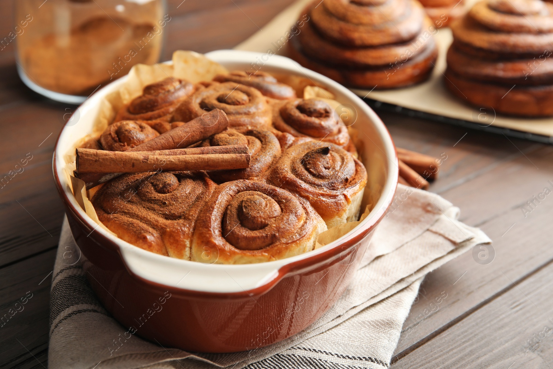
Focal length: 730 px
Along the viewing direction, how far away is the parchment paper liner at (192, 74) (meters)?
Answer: 0.503 m
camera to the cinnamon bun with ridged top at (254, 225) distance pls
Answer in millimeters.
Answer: 375 mm
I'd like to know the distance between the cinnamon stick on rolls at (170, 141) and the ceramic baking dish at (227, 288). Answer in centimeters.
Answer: 11.0 cm
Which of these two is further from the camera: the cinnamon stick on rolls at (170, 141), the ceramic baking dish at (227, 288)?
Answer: The cinnamon stick on rolls
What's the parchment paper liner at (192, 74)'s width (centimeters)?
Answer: 17.4 cm
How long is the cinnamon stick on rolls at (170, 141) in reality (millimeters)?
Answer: 89 mm
